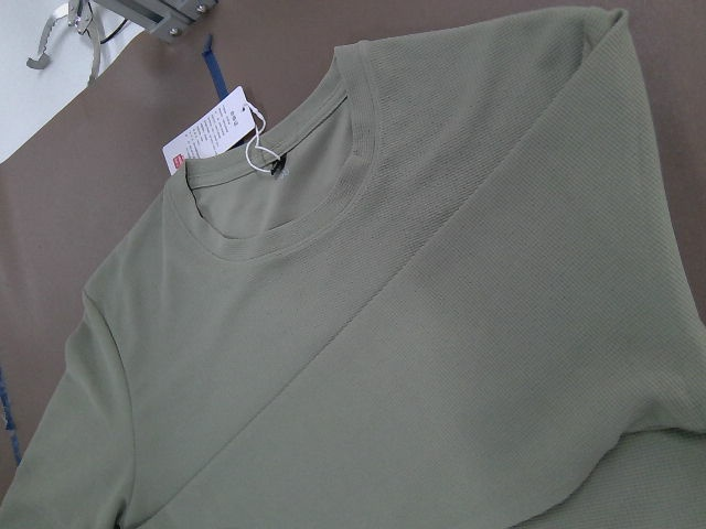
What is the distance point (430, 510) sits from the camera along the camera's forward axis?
33.1 cm

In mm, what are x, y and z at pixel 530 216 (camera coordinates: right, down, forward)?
(107, -28, 310)

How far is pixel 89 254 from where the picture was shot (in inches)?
19.71

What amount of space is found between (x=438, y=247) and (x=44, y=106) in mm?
649

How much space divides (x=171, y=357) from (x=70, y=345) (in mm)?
141

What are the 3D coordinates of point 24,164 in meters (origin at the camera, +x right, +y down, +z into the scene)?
(-0.357, -0.107, 0.551)

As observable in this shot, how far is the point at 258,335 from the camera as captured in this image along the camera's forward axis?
403mm

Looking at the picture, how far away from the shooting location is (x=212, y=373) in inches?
16.68

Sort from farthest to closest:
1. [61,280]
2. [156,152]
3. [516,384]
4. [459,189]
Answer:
[61,280]
[156,152]
[459,189]
[516,384]

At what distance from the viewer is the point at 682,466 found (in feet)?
0.89

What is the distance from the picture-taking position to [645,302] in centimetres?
27.3

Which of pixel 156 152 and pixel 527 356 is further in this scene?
pixel 156 152

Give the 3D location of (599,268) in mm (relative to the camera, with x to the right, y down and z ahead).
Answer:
(139, 3, 289)

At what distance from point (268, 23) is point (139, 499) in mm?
426

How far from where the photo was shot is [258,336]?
1.323 feet

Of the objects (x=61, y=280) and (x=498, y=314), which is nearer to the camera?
(x=498, y=314)

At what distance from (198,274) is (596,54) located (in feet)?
1.09

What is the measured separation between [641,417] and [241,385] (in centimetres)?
28.1

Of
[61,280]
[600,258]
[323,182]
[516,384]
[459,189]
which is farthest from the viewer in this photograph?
[61,280]

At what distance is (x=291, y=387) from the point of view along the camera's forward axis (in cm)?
38.6

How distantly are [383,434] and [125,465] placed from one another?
270mm

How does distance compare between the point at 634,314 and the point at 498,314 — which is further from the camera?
the point at 498,314

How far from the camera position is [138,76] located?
473 mm
